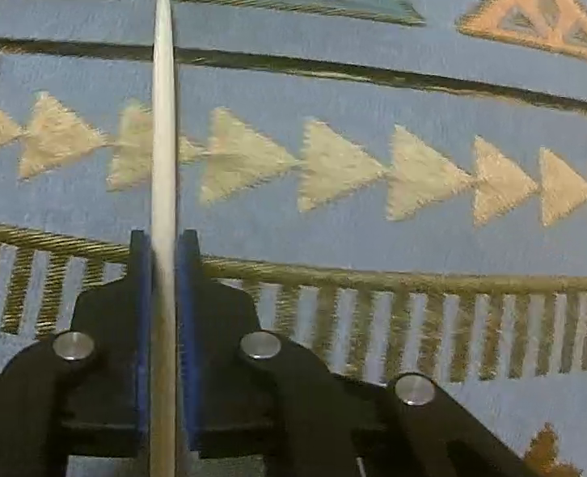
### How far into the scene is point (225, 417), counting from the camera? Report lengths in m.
Estimated at 0.076 m.

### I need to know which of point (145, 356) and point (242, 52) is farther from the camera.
The more distant is point (242, 52).

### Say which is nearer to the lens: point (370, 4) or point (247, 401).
The closer one is point (247, 401).

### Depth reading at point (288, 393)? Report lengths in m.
It's 0.079 m away.

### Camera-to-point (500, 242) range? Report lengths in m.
Somewhere near 0.147 m.

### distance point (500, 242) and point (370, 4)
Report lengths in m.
roughly 0.087 m

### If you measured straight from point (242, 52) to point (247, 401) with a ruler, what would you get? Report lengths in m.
About 0.105 m apart.

